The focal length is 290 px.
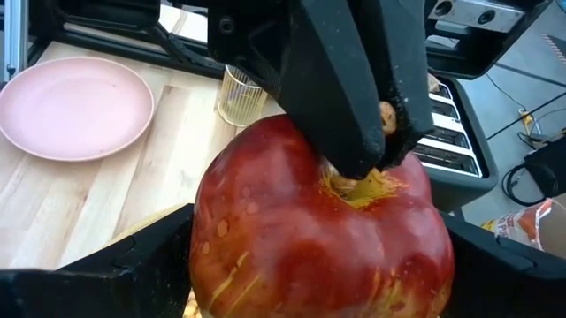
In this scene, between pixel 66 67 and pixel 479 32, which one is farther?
pixel 66 67

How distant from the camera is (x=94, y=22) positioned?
10.7cm

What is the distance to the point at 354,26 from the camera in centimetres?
6.1

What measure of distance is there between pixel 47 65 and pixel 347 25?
57.0 centimetres

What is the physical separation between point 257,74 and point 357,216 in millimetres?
56

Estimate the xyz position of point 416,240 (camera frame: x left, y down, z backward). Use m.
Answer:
(-0.031, 0.018, -0.065)

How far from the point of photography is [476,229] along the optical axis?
7.9cm

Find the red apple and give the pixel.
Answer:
(318, 231)

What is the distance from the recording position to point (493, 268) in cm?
6.7

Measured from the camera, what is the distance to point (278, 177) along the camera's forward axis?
6.8 centimetres

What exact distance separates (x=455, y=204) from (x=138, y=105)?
52.3 centimetres

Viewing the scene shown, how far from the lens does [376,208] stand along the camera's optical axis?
0.070 m

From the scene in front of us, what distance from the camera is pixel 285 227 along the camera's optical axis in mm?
62

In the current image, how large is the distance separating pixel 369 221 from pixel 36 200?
1.466 feet

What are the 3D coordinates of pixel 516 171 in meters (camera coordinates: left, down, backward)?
(-1.694, 0.073, -2.035)

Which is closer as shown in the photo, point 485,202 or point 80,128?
point 80,128

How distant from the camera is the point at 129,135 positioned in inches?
17.51

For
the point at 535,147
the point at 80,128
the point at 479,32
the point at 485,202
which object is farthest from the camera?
the point at 535,147
